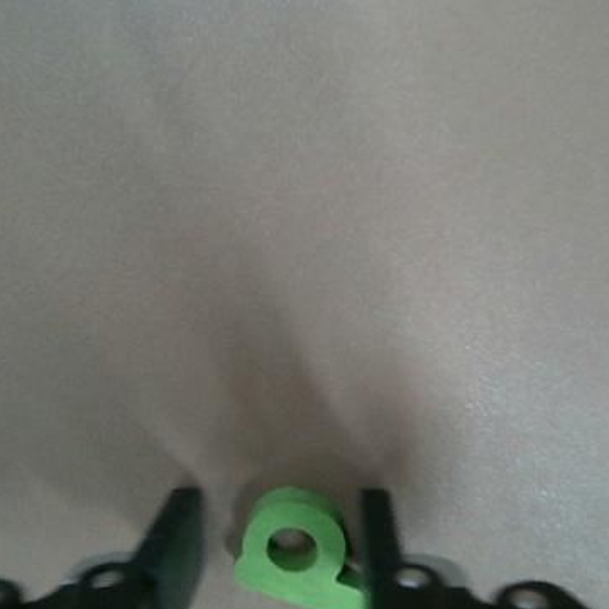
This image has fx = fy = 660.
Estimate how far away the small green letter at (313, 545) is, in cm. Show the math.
Real span ≈ 2.5 cm
Edge pixels: (294, 605), (329, 500)
Span in pixels = √((329 - 294)² + (605 - 500)²) = 111 px
Depth = focal length × real span / span in pixels = 660 × 2.5 / 111 = 14.9 cm
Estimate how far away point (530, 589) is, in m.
0.11
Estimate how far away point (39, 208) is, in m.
0.15
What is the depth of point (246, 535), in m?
0.15
